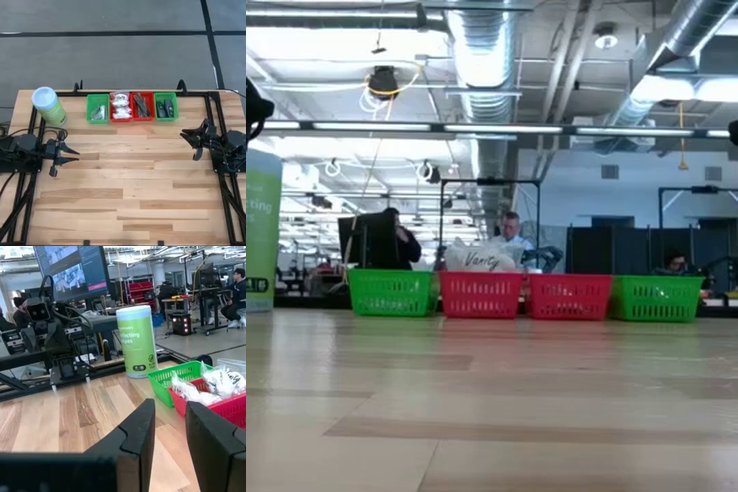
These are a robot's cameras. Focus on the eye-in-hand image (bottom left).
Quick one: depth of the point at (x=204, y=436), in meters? Roughly 0.075 meters from the viewpoint.
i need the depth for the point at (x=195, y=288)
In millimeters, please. It's roughly 4986 millimeters from the lens.
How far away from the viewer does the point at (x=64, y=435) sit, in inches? Approximately 18.4 inches.
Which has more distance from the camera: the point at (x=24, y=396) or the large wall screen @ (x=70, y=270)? The large wall screen @ (x=70, y=270) lies farther out.
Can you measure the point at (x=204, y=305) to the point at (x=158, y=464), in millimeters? Roughly 5472 millimeters.
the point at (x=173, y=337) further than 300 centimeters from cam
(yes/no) Yes.
